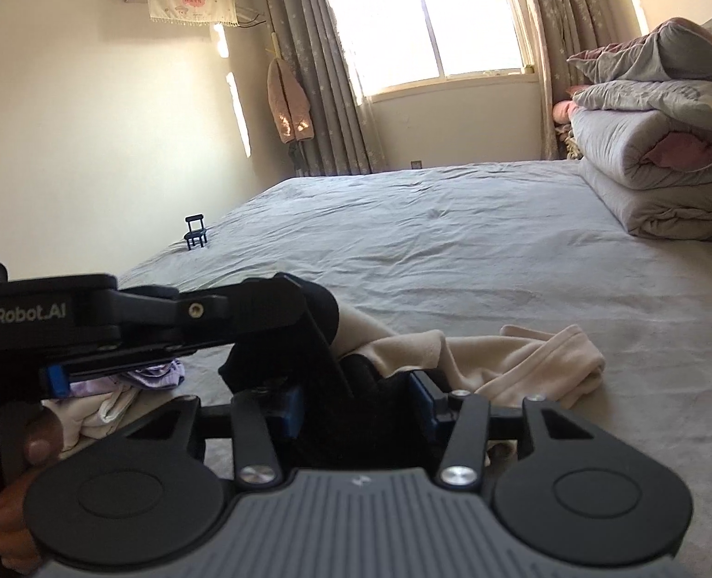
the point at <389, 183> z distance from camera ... 131.4 cm
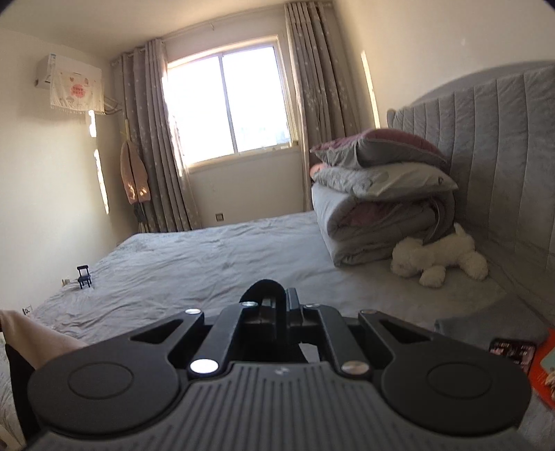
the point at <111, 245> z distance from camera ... 227.9 cm
